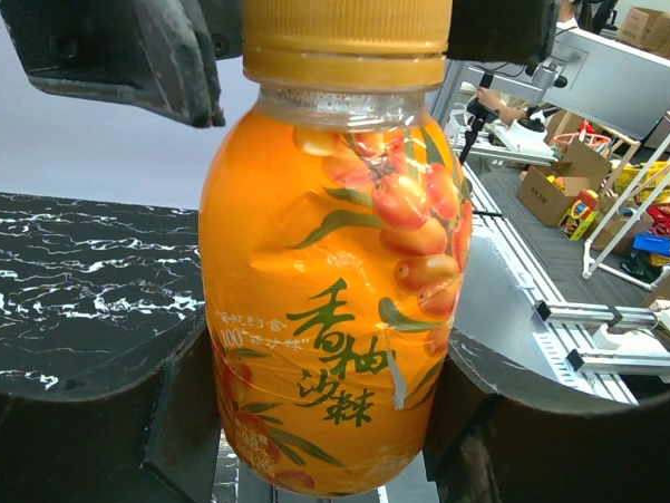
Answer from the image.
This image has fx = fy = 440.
Question: Taking depth into account, what's the distance between the spot at [630, 35] and the spot at [663, 238]?
A. 1322 mm
B. 934 mm
C. 1870 mm
D. 660 mm
Answer: C

Question: Taking depth into account, what's the distance between the spot at [536, 491] and the spot at [212, 317]?
A. 69 mm
B. 278 mm
C. 139 mm
Answer: A

Question: Taking depth into account, what's the distance between the spot at [494, 361] and the spot at [173, 48]?
A. 86 mm
B. 28 mm
C. 49 mm
Answer: A

Question: So how far away from us is the spot at [536, 491] in this picture?
A. 62 mm
B. 30 mm
C. 15 mm
Answer: A

Question: is the camera less than 200 mm away from the spot at [212, 317]
A. No
B. Yes
Answer: B

